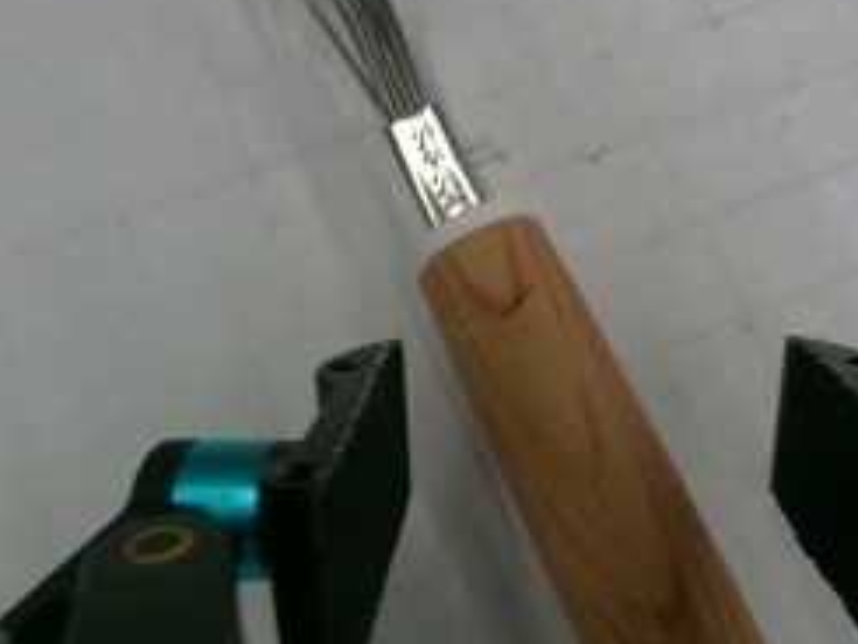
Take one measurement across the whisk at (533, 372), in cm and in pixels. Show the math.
Physical size: about 2.1 cm
Edge pixels: (473, 403), (601, 338)
Size in pixels = sqrt((601 - 473)^2 + (403 - 338)^2) = 144 px
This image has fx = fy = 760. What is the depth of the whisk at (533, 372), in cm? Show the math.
Distance = focal length * physical size / size in pixels = 760 * 2.1 / 144 = 11.1 cm
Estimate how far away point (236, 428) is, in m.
0.12
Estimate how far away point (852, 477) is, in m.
0.07
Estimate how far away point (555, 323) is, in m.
0.11
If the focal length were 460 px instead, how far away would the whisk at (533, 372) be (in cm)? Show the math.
Distance = focal length * physical size / size in pixels = 460 * 2.1 / 144 = 6.7 cm
